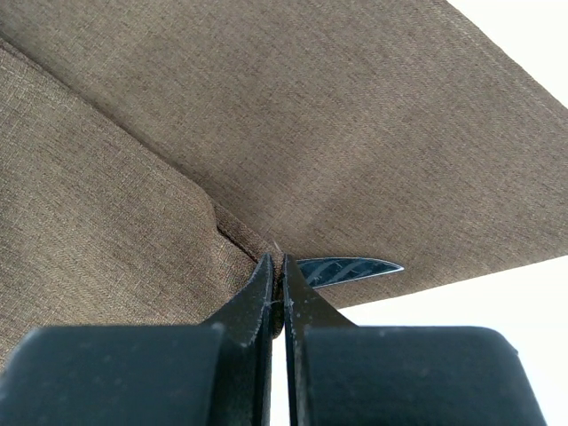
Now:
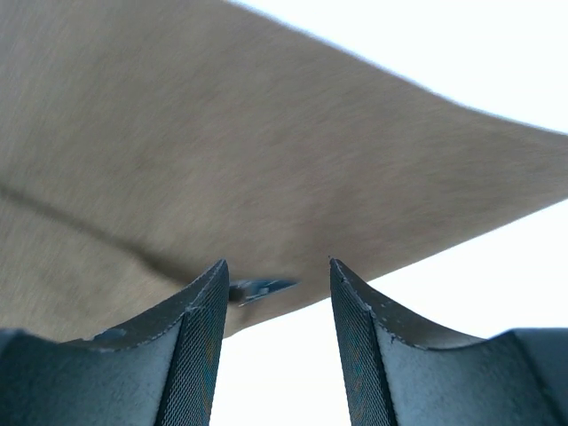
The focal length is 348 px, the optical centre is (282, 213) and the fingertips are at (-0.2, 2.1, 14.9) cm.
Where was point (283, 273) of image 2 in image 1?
[389, 256]
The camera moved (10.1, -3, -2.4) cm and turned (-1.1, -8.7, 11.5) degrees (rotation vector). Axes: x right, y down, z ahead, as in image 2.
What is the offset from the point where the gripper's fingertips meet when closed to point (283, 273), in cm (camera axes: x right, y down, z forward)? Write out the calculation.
Match in image 1: (389, 256)
Lens distortion: small
With the camera's turn undone = (389, 256) rotated by (1.1, 8.7, -11.5) degrees = (456, 223)
Parallax in x = 456 - 283 = 173 px
Pixels from centre = 456 - 282 = 174 px
Depth = (focal length * move right - pixels from centre * move ahead) / parallax = (348 * 10.1 - 174 * (-2.4)) / 173 = (3514.8 - (-417.6)) / 173 = 3932.4 / 173 = 22.7 cm
Right of the camera = (x - centre x) * depth / focal length = (283 - 282) * 22.7 / 348 = 0.1 cm
Down from the camera = (y - centre y) * depth / focal length = (273 - 213) * 22.7 / 348 = 3.9 cm
Offset = (right, down, depth) - fingertips = (0.1, 3.9, 22.7) - (-0.2, 2.1, 14.9) = (0.3, 1.8, 7.8) cm
Would closing now pinch that exact spot? no
